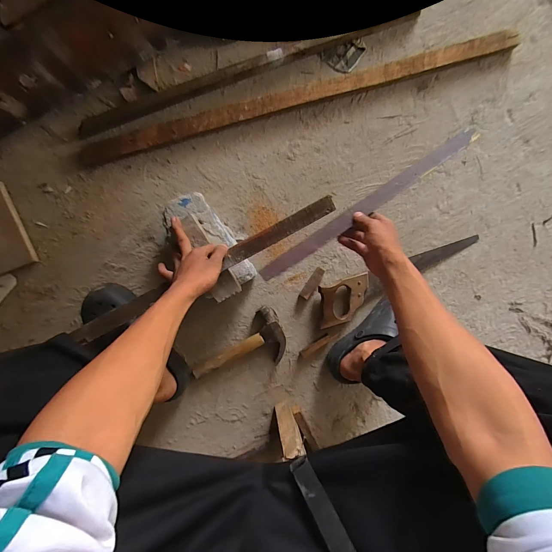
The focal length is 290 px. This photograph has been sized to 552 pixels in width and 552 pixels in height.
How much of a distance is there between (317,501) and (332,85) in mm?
739

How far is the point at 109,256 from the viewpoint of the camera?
634mm

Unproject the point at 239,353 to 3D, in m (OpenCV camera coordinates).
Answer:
(-0.080, 0.168, 0.639)

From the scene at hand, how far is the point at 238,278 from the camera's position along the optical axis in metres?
0.588

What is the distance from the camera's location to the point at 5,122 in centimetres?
58.9

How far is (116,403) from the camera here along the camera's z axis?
0.263 metres

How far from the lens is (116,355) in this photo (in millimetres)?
296

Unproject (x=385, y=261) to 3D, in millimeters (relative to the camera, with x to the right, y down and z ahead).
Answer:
(166, -22, 445)

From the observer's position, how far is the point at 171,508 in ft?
1.068

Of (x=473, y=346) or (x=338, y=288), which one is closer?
(x=473, y=346)

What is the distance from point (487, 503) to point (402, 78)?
760mm

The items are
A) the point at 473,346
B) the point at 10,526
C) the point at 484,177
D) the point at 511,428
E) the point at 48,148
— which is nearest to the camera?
the point at 10,526

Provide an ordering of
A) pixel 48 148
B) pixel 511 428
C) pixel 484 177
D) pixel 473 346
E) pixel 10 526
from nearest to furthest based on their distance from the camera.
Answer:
pixel 10 526 → pixel 511 428 → pixel 473 346 → pixel 48 148 → pixel 484 177

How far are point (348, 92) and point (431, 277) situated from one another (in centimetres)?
46.4

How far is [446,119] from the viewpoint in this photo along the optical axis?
0.676 m

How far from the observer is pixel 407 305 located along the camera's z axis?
1.257ft

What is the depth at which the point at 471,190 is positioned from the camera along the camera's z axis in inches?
27.03

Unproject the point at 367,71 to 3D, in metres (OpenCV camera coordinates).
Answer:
(0.199, -0.446, 0.639)

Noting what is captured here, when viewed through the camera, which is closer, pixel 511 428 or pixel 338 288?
pixel 511 428

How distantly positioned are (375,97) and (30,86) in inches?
27.83

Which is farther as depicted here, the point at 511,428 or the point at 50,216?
the point at 50,216

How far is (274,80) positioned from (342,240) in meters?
0.405

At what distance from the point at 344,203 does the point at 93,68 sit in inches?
22.78
